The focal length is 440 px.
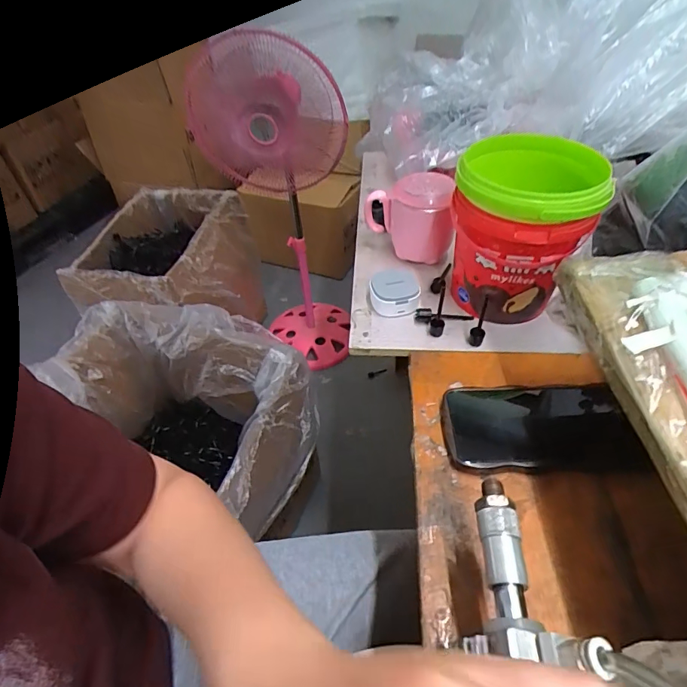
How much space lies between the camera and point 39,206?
2.018 meters

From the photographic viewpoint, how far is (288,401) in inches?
29.27

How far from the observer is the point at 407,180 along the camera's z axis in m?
0.502

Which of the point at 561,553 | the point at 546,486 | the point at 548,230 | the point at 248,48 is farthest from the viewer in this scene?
the point at 248,48

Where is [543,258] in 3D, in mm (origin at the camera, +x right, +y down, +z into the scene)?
(183, -78, 399)

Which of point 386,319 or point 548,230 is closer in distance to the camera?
point 548,230

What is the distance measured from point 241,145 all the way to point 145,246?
1.537ft

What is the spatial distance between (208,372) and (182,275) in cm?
34.9

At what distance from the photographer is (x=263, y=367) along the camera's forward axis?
0.787 meters

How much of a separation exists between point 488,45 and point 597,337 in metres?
0.606

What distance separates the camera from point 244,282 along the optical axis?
1.299 meters

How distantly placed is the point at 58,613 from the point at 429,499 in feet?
0.803

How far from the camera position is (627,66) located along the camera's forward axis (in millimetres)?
434

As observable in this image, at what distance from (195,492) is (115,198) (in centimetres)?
201.4

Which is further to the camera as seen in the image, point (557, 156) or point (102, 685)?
point (557, 156)

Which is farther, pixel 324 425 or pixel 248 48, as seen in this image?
pixel 324 425

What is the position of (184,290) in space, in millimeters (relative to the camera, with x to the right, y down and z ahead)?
(-391, -131, 1077)

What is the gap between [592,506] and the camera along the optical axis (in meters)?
0.330

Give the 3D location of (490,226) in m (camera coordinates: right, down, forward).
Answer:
(0.133, -0.106, 0.395)

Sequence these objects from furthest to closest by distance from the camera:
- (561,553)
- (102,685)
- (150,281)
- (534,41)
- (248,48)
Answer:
(150,281) → (248,48) → (534,41) → (561,553) → (102,685)

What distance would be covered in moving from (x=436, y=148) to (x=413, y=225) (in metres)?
0.109

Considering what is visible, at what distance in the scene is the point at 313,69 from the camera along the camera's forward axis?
2.819ft

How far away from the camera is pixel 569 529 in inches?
12.47
